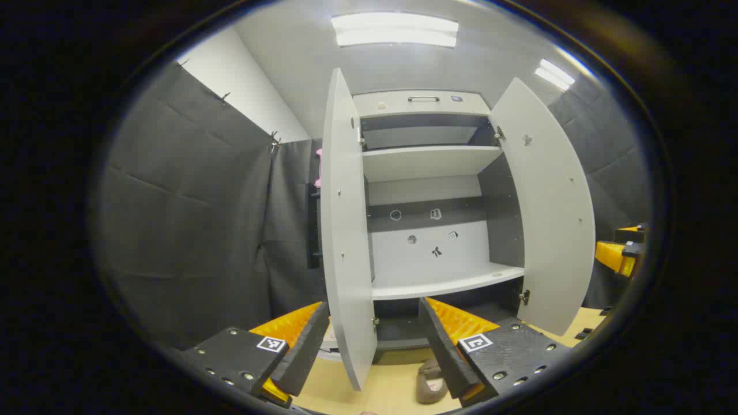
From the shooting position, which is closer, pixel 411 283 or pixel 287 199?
pixel 411 283

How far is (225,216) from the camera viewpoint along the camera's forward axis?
798mm

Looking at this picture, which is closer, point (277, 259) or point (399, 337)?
point (399, 337)

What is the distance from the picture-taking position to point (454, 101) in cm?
54.1

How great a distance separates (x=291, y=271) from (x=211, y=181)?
0.774 m

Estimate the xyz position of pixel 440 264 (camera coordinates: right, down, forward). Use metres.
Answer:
(0.292, 0.252, 0.683)

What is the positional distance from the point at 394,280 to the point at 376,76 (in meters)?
2.666

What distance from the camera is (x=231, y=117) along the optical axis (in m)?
0.843

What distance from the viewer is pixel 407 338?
1.456 ft

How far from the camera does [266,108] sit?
5.627 ft

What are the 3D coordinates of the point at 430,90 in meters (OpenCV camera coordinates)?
(0.253, -0.556, 0.576)

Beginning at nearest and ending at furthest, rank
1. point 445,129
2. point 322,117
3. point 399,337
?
point 399,337
point 445,129
point 322,117

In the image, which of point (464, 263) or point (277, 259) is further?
point (277, 259)

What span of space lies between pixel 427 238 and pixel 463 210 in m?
0.209

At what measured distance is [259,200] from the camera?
110.5 centimetres

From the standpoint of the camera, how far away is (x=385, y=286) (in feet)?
1.814

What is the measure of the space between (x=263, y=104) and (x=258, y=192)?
60.91 inches

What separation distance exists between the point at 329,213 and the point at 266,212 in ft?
3.664

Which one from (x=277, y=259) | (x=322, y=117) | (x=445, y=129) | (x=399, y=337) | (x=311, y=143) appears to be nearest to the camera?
(x=399, y=337)

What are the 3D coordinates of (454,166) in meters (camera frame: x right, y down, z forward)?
(0.338, -0.194, 0.657)

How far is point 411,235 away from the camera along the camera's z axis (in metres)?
0.741

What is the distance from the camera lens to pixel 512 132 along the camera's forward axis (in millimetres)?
395

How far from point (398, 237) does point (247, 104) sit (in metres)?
2.129
